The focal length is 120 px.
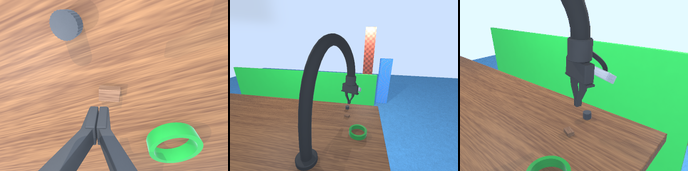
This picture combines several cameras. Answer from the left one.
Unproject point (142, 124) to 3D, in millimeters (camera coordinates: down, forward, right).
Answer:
(70, 217, 53)

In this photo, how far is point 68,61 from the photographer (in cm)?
15.4

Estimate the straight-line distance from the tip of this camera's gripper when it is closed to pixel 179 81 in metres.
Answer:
0.130

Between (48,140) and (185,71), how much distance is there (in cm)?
28.4

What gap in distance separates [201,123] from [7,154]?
0.421 metres

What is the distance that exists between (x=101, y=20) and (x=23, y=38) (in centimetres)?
9.4

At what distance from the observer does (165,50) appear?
14.4 cm

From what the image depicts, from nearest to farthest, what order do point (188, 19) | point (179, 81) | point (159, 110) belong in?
point (188, 19) < point (179, 81) < point (159, 110)

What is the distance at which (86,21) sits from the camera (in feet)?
0.423

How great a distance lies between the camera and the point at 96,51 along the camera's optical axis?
0.146 m

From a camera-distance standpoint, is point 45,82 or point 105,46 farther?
point 45,82

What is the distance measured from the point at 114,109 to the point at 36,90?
0.123m

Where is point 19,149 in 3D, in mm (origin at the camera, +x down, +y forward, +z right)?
(145, 270, -213)

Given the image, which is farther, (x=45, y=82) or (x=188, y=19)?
(x=45, y=82)

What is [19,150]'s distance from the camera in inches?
10.67

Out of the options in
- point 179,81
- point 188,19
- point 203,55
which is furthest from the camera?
point 179,81

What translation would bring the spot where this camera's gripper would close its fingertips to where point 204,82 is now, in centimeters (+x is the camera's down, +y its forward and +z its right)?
(-2.7, 7.4, 13.8)

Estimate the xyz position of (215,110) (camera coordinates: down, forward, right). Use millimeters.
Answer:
(42, 197, 167)

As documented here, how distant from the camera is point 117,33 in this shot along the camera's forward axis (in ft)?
0.443

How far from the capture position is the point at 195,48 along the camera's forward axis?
0.142 meters

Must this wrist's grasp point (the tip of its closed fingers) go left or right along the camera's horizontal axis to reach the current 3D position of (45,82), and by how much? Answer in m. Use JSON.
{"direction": "left", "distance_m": 0.088}

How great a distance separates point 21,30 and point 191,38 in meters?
0.193

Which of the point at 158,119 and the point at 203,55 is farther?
the point at 158,119

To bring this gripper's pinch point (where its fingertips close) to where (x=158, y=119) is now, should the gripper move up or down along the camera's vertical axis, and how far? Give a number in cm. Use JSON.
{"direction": "down", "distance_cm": 3.6}

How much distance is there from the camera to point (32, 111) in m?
0.204

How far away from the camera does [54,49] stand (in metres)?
0.145

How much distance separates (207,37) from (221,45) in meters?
0.021
